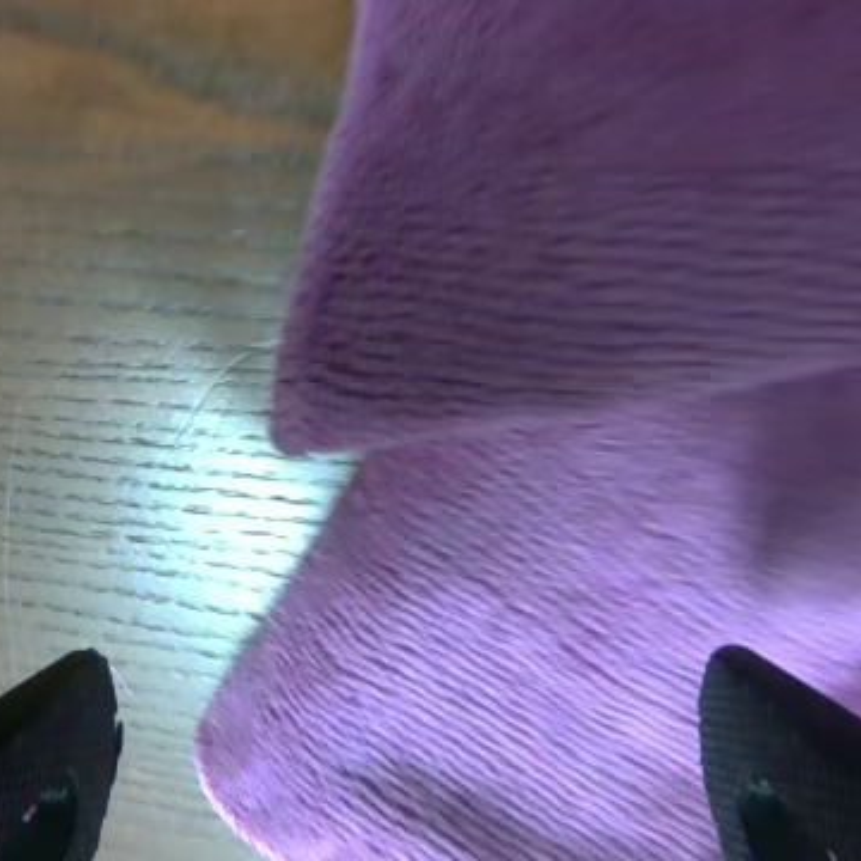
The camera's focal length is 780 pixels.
The Euclidean distance from the gripper fingertips to the cloth at 725,347 is 7 cm.
